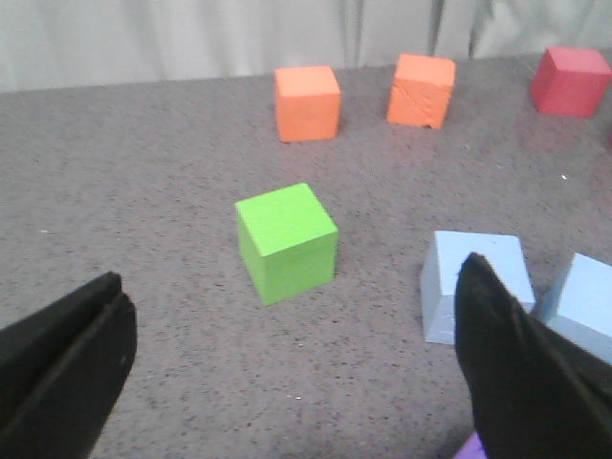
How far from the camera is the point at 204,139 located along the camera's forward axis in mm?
522

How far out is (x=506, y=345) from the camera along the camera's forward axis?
0.274 ft

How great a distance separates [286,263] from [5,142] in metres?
0.374

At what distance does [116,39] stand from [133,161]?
181 mm

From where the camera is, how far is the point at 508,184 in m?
0.474

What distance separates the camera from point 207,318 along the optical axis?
359mm

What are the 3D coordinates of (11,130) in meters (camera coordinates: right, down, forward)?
(-0.330, -0.087, 0.529)

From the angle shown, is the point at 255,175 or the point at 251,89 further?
the point at 251,89

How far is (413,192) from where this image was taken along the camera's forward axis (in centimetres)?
46.3

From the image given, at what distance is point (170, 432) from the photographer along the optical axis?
300mm

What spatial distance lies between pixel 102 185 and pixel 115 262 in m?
0.105

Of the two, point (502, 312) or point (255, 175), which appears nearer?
point (502, 312)

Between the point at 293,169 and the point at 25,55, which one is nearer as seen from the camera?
the point at 293,169

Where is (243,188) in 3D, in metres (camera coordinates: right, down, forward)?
(-0.063, -0.019, 0.463)

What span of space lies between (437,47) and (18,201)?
1.767ft

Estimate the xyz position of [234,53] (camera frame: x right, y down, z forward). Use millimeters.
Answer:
(-93, -200, 607)

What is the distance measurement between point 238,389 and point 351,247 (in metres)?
0.154

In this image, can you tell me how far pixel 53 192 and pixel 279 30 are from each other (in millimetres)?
328

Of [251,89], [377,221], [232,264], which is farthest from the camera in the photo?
[251,89]

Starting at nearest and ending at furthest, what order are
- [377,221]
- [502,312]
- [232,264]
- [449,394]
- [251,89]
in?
[502,312]
[449,394]
[232,264]
[377,221]
[251,89]

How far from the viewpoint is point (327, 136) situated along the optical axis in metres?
0.521

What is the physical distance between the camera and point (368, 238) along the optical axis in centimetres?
41.9

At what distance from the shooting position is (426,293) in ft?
1.164
